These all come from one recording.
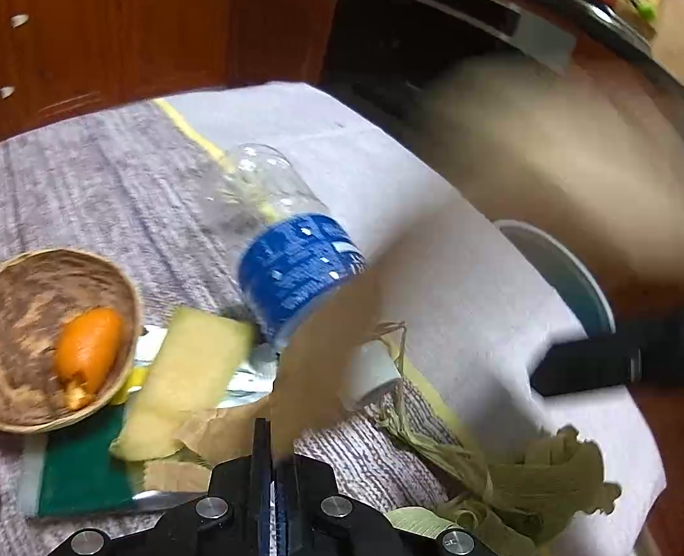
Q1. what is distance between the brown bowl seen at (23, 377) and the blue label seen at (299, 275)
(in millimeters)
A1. 143 millimetres

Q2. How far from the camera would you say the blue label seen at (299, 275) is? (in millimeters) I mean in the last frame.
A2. 173 millimetres

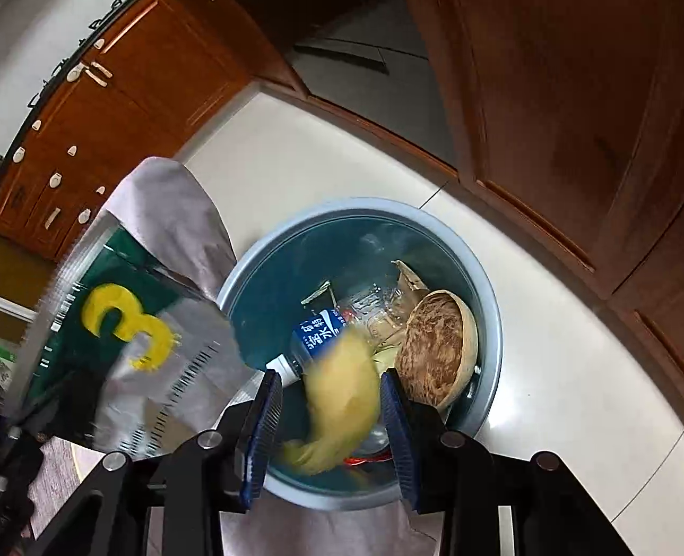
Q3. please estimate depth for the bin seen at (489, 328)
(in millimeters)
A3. 183 millimetres

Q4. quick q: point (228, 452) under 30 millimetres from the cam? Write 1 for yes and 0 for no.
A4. 0

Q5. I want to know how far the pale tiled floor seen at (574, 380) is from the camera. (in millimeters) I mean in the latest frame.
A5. 473 millimetres

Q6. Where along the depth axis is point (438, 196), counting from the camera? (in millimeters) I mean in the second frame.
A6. 736 millimetres

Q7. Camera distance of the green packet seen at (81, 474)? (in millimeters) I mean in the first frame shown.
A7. 118 millimetres

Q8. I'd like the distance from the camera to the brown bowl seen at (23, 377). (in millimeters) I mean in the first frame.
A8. 137 millimetres

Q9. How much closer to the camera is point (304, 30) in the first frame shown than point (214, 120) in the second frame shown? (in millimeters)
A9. 278 millimetres

